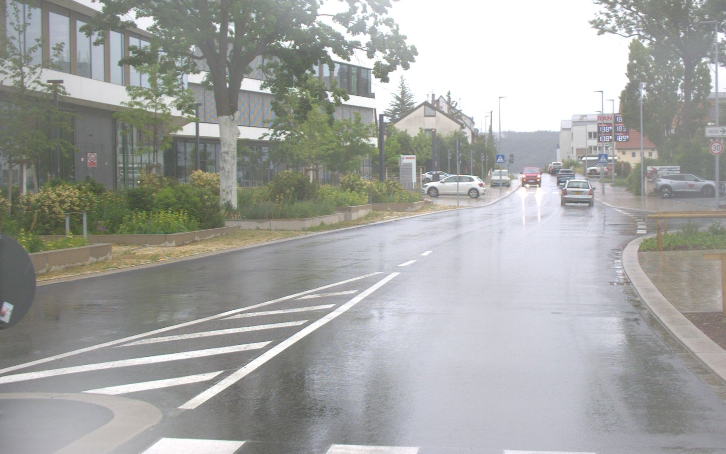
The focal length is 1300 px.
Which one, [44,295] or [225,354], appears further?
[225,354]

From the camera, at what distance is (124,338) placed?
11.7 meters

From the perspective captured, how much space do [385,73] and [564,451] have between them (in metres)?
34.7

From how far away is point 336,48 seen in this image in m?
39.9

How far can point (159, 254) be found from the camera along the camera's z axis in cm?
2297

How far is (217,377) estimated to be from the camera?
9.55 meters

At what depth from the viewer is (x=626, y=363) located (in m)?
11.8

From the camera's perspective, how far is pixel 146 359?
10.5 metres

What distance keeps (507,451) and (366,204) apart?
3900cm

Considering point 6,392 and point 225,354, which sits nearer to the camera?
point 6,392

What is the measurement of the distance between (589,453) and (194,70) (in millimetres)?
35526

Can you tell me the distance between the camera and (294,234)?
99.7 ft

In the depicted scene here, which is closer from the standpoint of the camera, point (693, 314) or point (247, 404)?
point (247, 404)

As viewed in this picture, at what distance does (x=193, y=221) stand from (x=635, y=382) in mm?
18761

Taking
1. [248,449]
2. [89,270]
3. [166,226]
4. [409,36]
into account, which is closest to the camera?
[248,449]

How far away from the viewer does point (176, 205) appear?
3114 centimetres

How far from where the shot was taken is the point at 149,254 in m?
23.0

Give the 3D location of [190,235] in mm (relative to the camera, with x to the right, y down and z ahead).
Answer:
(-3680, 172, 27806)

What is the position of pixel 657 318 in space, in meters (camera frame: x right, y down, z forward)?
(3.24, 0.99, 14.34)

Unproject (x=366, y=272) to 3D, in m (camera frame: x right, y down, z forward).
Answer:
(0.06, 0.69, 19.67)

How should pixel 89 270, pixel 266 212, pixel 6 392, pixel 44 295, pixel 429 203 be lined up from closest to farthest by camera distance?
pixel 44 295
pixel 6 392
pixel 89 270
pixel 266 212
pixel 429 203

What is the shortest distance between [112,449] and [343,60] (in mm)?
33222

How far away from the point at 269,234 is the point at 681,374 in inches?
748
